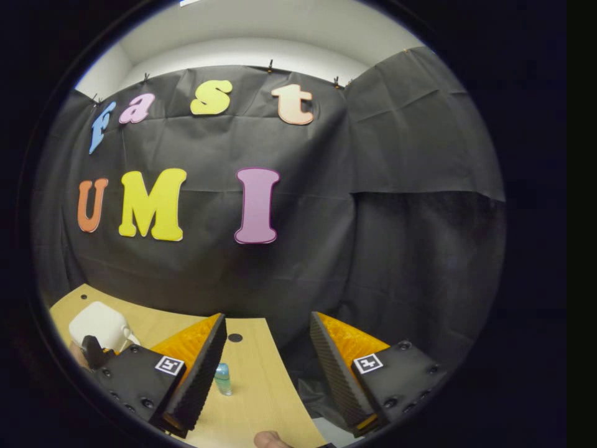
**Question:** What's the depth to the point at column 418, row 213 (centimeters)? Round it. Say it as you would aloud.
**Answer:** Seventy centimetres

**Question:** What is the distance between the point at column 254, row 127 and the point at column 248, row 291, measured point to point (centimeters)? Round it. Say it as you would aloud.
**Answer:** Seventy-five centimetres

**Question:** Tell me the distance from the camera to the point at column 254, row 127. Report lengths in centimeters. Round it. Say it as you would aloud.
**Answer:** Seventy-three centimetres

